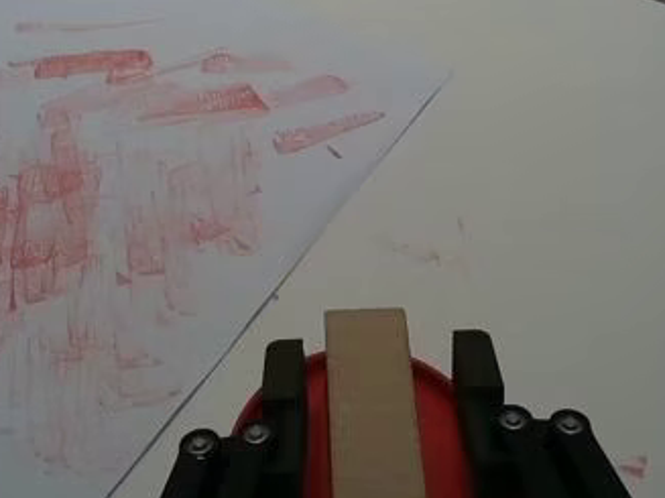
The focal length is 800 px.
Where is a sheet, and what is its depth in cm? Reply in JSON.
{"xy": [76, 200], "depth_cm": 24.8}
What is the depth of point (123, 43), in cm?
30.1
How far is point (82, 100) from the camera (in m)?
0.28
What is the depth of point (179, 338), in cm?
21.8
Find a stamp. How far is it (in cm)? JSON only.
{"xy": [373, 415], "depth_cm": 14.4}
